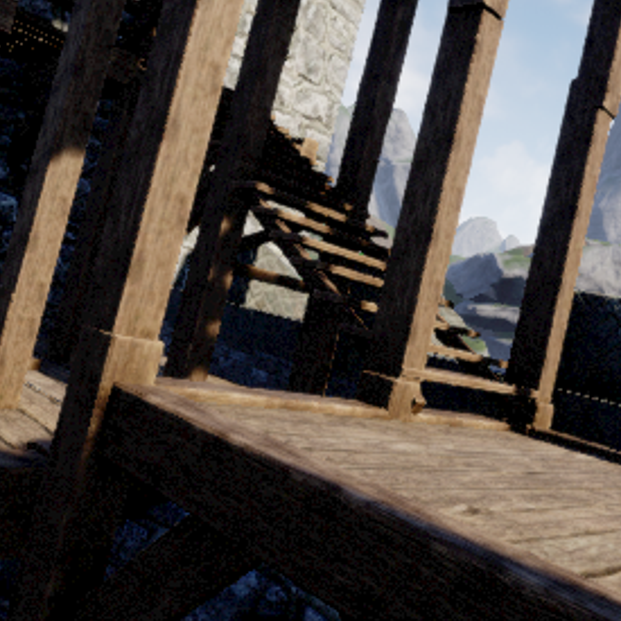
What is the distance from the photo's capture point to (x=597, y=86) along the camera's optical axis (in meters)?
5.98

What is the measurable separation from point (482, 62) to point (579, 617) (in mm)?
3950

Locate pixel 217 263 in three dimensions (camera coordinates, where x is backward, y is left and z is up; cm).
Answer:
(-645, 80, 44)

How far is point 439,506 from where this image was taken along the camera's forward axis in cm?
256

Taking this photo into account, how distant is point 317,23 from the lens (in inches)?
506

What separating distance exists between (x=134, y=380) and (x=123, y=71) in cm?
558

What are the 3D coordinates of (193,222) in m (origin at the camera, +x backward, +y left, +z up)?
(-11.55, 1.84, 1.44)

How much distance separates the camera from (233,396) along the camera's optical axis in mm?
3767

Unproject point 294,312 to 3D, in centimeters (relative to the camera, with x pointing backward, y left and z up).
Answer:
(-1133, 21, 0)

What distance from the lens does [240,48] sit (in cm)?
1187

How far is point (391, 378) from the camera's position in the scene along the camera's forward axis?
4.68 m

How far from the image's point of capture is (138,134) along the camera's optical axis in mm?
3444

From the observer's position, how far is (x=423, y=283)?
15.5ft

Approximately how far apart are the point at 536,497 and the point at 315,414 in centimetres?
136

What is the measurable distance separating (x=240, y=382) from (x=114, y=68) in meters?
4.38

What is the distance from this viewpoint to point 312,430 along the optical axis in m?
3.55
